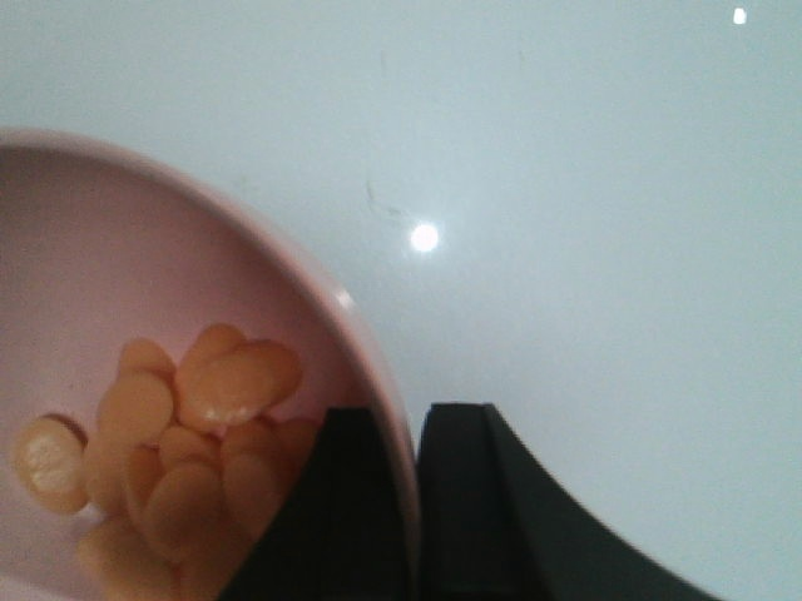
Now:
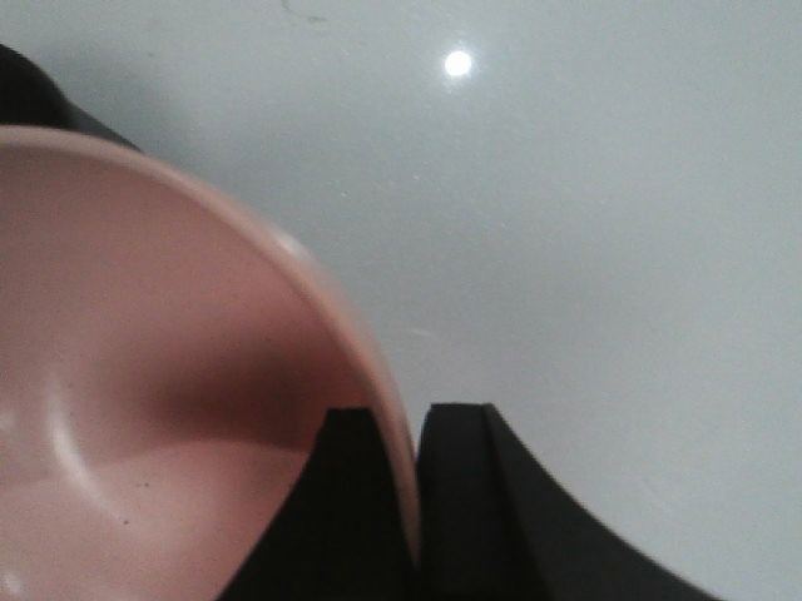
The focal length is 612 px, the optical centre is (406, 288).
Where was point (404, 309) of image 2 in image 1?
hidden
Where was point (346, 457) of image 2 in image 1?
on the gripper
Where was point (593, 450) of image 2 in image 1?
out of view
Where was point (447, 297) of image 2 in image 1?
hidden
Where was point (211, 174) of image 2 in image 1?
hidden
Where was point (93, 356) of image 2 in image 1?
hidden
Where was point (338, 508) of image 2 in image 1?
on the gripper
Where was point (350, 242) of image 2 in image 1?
hidden
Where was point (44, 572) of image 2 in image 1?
out of view
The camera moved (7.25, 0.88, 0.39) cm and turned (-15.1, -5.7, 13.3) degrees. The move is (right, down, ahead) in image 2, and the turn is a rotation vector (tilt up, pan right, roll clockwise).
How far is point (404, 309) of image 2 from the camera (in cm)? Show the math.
Match in image 1: hidden, so can't triangulate
Estimated depth ~ 28.1 cm
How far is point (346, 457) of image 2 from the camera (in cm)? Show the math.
Match in image 1: it moves with the camera, so can't triangulate
Estimated depth ~ 9.7 cm
